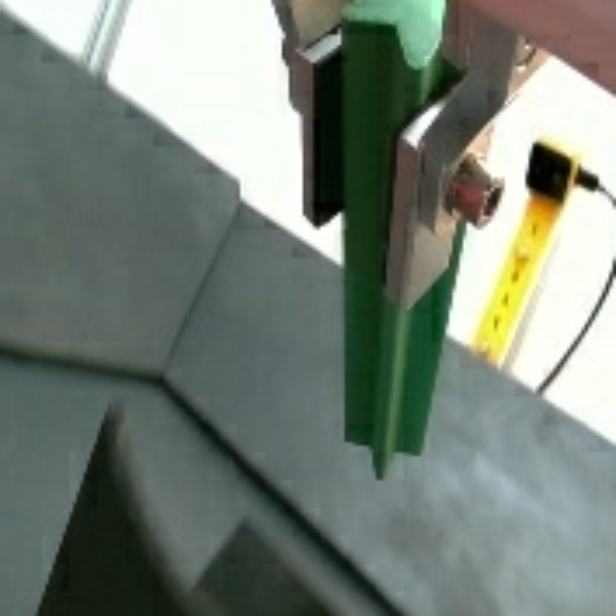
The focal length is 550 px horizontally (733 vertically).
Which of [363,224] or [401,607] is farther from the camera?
[401,607]

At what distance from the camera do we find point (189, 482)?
0.371 metres

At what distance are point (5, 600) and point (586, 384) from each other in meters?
0.499

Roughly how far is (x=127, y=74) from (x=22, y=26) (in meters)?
0.527

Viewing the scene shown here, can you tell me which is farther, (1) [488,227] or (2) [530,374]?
(1) [488,227]

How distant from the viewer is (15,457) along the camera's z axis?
0.940 feet

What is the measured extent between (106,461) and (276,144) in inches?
24.31

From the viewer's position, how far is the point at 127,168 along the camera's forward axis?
1.654ft

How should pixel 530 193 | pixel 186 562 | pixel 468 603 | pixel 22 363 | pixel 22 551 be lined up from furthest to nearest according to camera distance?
1. pixel 530 193
2. pixel 22 363
3. pixel 468 603
4. pixel 186 562
5. pixel 22 551

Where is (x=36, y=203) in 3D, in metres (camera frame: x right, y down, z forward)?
(-0.200, -0.057, 0.415)

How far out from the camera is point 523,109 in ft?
1.991

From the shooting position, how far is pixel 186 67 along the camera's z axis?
2.886 feet

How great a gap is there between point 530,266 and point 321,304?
0.209 metres

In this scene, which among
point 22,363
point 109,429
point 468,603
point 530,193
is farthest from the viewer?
point 530,193

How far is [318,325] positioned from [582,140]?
0.323 metres

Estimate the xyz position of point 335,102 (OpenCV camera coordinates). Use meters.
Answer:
(0.007, -0.038, 0.138)

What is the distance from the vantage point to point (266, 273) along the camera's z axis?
56.2cm

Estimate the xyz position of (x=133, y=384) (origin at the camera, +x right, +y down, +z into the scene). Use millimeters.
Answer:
(-145, 48, 461)

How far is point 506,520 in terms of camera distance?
380 millimetres

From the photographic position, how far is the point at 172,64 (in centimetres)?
89.8

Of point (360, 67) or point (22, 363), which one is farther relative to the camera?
point (22, 363)

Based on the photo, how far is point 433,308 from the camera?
165mm

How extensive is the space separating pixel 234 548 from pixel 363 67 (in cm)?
19.3
